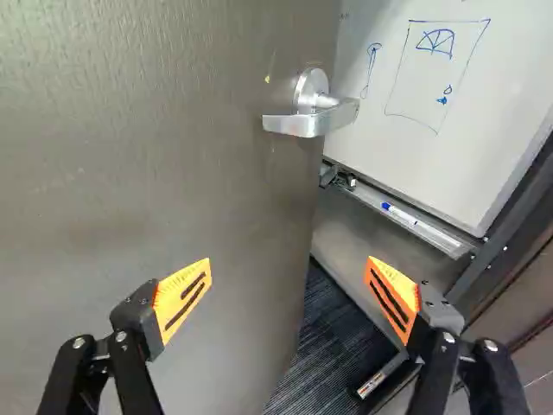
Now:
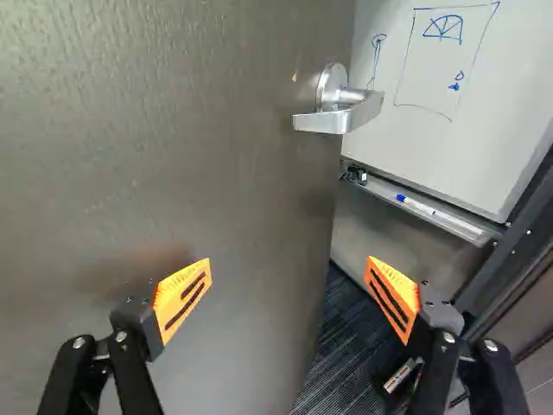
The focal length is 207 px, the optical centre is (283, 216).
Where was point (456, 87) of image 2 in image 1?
[444, 101]
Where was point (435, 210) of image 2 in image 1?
[417, 220]
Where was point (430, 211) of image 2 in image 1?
[413, 221]
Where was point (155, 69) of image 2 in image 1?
[107, 60]
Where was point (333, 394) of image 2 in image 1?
[308, 396]
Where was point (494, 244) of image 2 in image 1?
[471, 257]
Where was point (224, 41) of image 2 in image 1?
[186, 37]
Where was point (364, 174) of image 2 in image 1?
[353, 179]
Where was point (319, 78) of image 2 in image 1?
[296, 81]
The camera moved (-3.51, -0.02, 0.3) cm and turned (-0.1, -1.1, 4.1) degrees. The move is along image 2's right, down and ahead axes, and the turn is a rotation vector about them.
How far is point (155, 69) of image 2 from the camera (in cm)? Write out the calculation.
In image 1: (107, 60)
Lens distortion: small
Without the rotation = (107, 60) rotated by (0.1, 1.1, -4.1) degrees = (103, 75)
Shift in x = 103 − 155 = -52 px
Pixels from centre = 103 − 283 = -180 px
Depth = (focal length × move right − pixels from centre × move ahead) / shift = (207 × (-3.51) − (-180) × 0.3) / (-52) = (-726.57 − (-54)) / (-52) = -672.57 / (-52) = 12.9 cm
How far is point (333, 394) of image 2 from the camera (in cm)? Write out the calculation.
In image 1: (308, 396)
Lens distortion: small
Without the rotation = (308, 396) rotated by (0.1, 1.1, -4.1) degrees = (325, 394)
Shift in x = 325 − 333 = -8 px, too small to triangulate
Depth ≈ 80.9 cm
